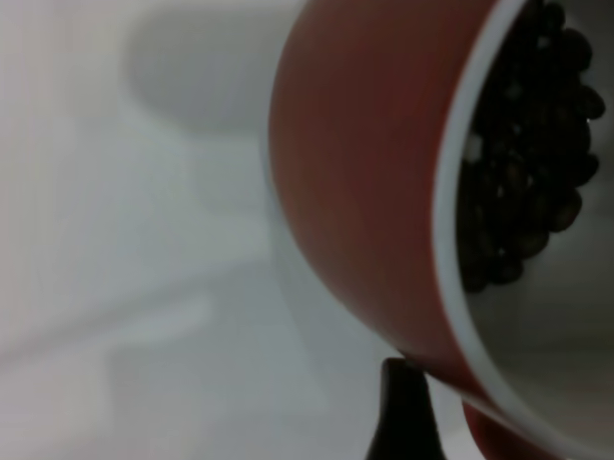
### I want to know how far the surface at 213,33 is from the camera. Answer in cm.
around 14.9 centimeters

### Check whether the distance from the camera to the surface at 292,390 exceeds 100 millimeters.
yep

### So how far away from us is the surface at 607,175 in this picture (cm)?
around 18.3 centimeters

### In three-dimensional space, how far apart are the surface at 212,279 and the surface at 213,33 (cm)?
around 6.3 centimeters

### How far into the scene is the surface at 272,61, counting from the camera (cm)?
around 15.3 centimeters

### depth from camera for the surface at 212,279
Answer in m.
around 0.165 meters

